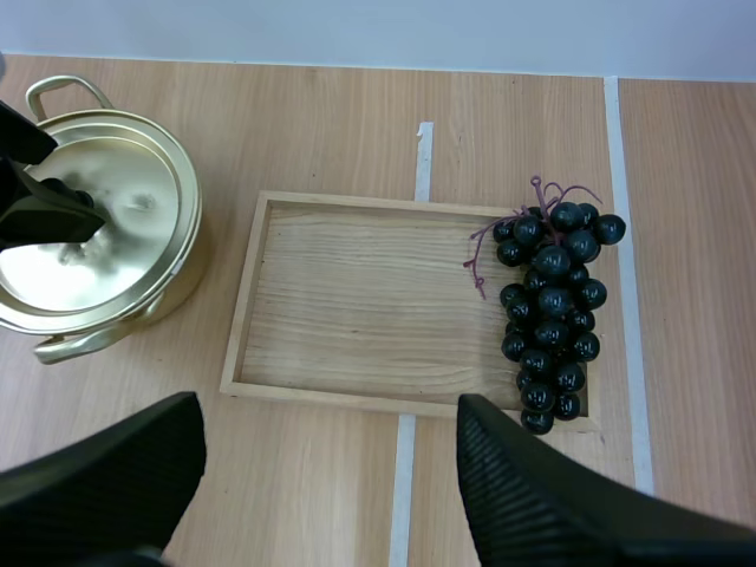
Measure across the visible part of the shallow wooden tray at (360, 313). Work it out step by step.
Actual span ≈ 15.8 cm
Opposite edges: (369, 408), (385, 200)
Span in pixels = sqrt((385 - 369)^2 + (408 - 200)^2) = 209 px
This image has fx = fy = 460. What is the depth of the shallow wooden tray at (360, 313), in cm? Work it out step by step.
Depth = focal length * actual span / span in pixels = 460 * 15.8 / 209 = 34.8 cm
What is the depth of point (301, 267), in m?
0.363
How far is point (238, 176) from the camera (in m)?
0.400
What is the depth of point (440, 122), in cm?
40.7
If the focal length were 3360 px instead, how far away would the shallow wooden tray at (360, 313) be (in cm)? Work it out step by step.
Depth = focal length * actual span / span in pixels = 3360 * 15.8 / 209 = 254.0 cm
